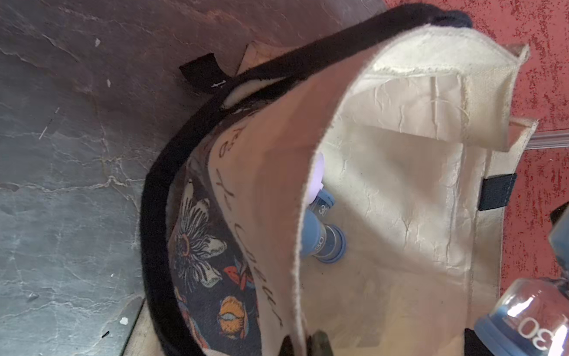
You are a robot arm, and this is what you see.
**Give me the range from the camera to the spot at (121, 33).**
25.0 centimetres

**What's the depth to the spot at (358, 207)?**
38.0 centimetres

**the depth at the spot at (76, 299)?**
22.8 centimetres

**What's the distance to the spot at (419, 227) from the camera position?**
34.4 centimetres

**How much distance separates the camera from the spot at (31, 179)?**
21.3 centimetres

